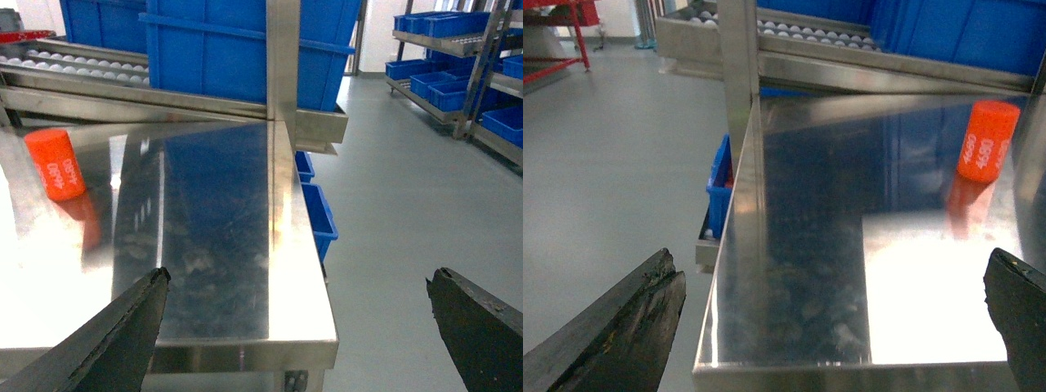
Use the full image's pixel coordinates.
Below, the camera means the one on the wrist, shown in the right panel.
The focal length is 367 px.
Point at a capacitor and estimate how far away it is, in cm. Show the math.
Position in the image: (988, 142)
Edges: (966, 134), (1008, 147)
Size in pixels = √((1008 − 966)² + (147 − 134)²) = 44 px
Physical size ≈ 4.6 cm
Depth = focal length × physical size ÷ size in pixels = 367 × 4.6 ÷ 44 = 38.4 cm
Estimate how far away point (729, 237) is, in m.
0.331
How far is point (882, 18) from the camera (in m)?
0.906
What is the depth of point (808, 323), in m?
0.251
